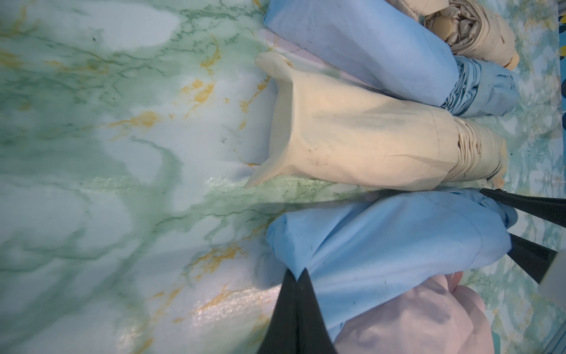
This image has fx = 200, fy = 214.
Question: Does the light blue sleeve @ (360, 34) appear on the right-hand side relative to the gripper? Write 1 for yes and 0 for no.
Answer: 1

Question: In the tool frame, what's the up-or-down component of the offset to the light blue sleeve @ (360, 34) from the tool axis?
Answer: up by 10.0 cm

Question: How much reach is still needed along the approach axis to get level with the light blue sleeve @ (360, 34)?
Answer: 7.7 cm

